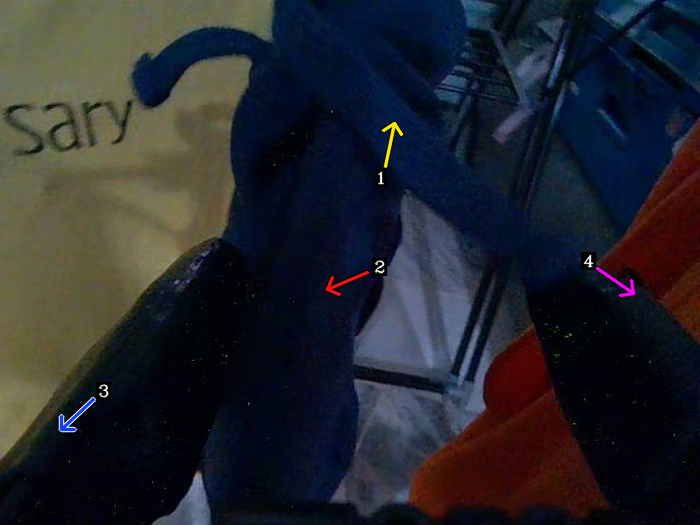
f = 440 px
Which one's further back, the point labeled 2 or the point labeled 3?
The point labeled 2.
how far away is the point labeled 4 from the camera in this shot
7.6cm.
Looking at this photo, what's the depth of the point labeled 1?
8.5cm.
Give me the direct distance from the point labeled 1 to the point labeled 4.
5.3cm.
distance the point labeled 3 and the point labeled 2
5.3cm.
